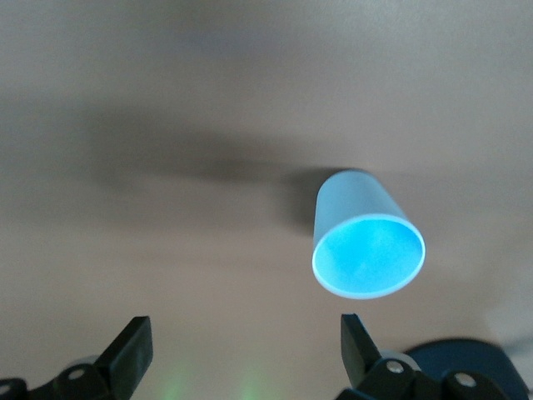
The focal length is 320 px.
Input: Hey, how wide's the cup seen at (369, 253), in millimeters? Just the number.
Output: 73
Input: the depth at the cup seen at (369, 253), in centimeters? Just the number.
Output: 26.7
